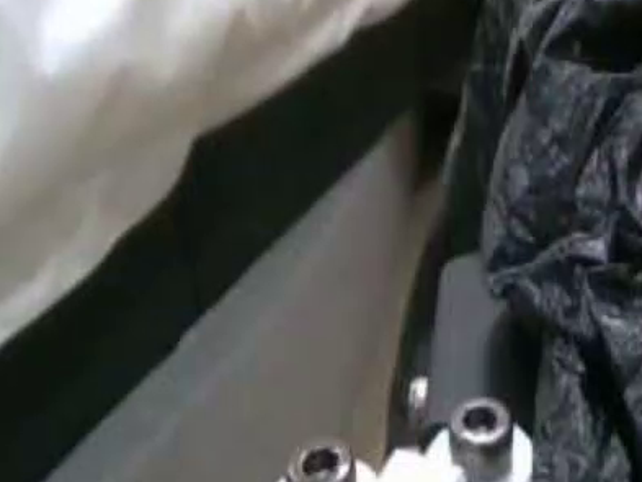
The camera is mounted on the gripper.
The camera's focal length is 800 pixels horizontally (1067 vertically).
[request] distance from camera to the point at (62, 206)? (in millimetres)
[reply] 446
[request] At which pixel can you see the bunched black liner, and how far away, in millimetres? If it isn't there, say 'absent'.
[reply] (601, 404), 90 mm
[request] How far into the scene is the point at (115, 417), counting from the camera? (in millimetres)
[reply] 548
